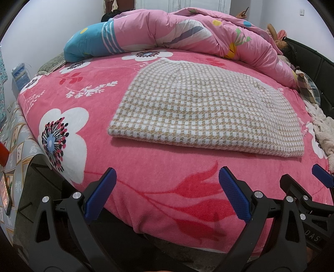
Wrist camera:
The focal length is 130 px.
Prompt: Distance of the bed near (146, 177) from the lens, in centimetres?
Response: 17.6 centimeters

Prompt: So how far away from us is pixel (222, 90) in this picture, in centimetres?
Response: 24.2 centimeters

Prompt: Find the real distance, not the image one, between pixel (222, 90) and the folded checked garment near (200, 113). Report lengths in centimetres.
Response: 8.0 centimeters

